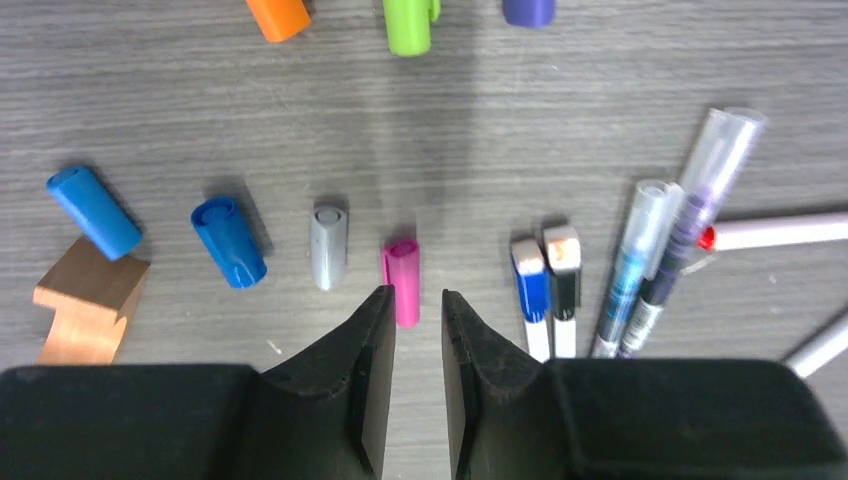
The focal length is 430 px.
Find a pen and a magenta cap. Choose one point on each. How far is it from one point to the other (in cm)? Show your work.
Pen: pixel (734, 125), depth ≈ 13.2 cm
Magenta cap: pixel (401, 254), depth ≈ 15.7 cm
Offset across the image ≈ 11.1 cm
Depth offset = 15.7 - 13.2 = 2.5 cm
Total distance = sqrt(offset across the image^2 + depth offset^2) = sqrt(11.1^2 + 2.5^2) = 11.4 cm
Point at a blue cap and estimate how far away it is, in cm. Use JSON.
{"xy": [75, 187], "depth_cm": 13.3}
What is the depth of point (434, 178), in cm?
14.6
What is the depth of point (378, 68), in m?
0.122
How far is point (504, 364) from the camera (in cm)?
7.9
